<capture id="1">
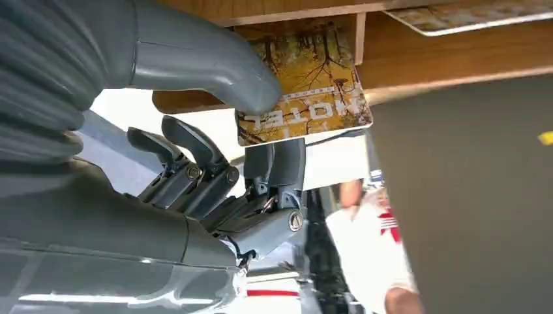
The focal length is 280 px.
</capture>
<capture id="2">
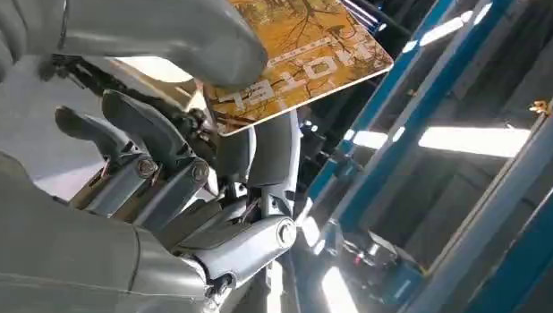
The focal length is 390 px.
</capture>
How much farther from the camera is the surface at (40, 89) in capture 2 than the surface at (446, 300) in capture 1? 78 inches
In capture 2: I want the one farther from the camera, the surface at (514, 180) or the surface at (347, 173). the surface at (347, 173)
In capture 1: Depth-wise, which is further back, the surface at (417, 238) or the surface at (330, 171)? the surface at (330, 171)
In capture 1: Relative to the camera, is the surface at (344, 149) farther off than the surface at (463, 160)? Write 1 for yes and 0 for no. 1
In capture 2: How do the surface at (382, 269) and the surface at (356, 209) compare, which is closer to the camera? the surface at (382, 269)
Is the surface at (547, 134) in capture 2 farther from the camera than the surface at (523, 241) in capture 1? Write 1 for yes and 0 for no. 1
